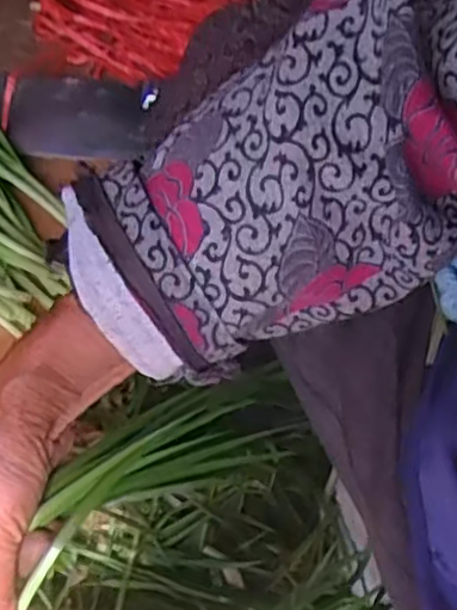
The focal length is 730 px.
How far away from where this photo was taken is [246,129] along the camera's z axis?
1.071ft

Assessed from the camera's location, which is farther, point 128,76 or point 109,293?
point 128,76

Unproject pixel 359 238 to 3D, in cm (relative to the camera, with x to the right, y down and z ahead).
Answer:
(6.2, -3.1, 34.0)

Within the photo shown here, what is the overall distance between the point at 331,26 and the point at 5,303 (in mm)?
360

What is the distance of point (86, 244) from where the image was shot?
0.345 meters

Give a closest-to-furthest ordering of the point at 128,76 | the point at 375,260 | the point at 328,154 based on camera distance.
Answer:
1. the point at 328,154
2. the point at 375,260
3. the point at 128,76

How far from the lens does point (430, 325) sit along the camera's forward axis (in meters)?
0.368

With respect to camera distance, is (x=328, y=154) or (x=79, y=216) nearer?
(x=328, y=154)

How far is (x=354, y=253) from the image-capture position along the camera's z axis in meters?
0.343

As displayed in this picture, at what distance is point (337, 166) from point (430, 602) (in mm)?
197

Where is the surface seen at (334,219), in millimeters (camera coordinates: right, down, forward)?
(48, -38, 328)

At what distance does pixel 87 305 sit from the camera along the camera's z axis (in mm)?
336

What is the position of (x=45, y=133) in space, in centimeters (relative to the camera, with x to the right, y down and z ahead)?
(-15.5, -14.6, 64.8)

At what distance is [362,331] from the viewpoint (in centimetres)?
37.4

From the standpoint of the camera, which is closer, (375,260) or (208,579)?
(375,260)

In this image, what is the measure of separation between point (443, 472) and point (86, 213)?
0.656 ft

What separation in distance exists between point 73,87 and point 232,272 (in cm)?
39.9

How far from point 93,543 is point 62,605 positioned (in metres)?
0.064

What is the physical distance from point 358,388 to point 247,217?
0.368ft

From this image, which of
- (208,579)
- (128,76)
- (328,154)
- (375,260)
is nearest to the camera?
(328,154)

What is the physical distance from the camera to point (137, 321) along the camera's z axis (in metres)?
0.339

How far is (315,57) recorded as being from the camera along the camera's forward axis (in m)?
0.313

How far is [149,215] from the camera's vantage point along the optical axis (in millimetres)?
335
